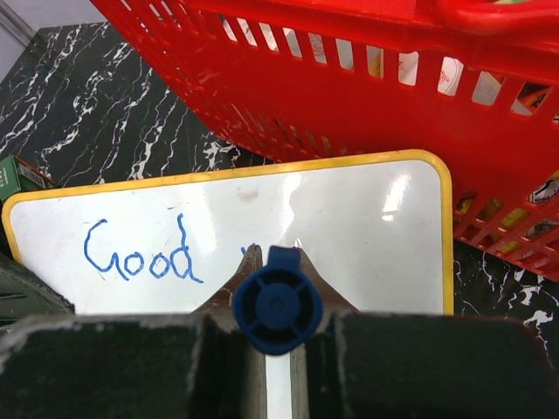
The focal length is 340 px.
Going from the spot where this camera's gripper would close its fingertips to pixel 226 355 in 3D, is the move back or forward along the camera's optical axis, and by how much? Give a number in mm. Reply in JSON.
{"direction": "back", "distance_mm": 101}

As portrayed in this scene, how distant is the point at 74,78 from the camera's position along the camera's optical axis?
0.575 metres

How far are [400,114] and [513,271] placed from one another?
19.4cm

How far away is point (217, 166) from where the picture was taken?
413mm

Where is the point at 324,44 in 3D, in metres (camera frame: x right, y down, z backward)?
(0.020, -0.081, -0.162)

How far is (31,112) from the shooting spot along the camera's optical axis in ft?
1.849

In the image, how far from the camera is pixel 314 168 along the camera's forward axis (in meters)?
0.197

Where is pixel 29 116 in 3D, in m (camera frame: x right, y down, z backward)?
(-0.420, -0.160, -0.559)

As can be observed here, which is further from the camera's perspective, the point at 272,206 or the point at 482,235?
the point at 482,235

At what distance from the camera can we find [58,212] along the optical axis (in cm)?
23.3

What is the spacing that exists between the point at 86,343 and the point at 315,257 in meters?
0.181

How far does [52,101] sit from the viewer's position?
0.561 meters

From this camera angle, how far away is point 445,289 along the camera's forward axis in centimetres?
19.5

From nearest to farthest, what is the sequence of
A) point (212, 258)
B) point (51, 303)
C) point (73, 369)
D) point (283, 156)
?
point (73, 369) < point (212, 258) < point (51, 303) < point (283, 156)

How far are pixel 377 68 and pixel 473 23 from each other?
7.2cm

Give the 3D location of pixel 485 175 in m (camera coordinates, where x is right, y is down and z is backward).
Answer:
(0.112, -0.021, -0.189)

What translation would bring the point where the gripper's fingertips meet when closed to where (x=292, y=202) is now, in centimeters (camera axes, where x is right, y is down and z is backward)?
(0.7, -2.6, -5.5)

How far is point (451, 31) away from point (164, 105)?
448mm

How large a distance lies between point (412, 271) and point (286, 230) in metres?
0.077

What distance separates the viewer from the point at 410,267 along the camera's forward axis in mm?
197

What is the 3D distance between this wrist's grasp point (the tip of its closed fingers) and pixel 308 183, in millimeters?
65

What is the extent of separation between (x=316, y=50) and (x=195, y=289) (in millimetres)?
164

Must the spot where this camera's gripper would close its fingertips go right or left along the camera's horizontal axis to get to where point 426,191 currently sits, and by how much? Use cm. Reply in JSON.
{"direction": "right", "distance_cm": 8.1}

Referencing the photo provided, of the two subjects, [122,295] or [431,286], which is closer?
[431,286]

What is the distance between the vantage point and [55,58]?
61.9 centimetres

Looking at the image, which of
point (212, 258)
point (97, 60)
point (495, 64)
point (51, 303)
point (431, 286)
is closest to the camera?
point (495, 64)
